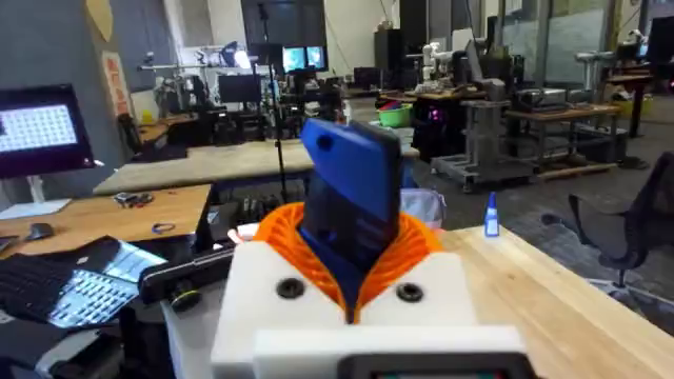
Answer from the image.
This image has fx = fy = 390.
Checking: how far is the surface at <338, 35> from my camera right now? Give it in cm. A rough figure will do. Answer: 599
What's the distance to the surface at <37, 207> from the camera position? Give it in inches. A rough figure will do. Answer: 66
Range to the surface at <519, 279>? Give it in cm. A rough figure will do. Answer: 78
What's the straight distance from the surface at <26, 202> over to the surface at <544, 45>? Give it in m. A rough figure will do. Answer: 5.50
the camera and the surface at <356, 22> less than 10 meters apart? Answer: Yes.
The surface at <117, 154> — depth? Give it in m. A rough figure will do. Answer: 2.78
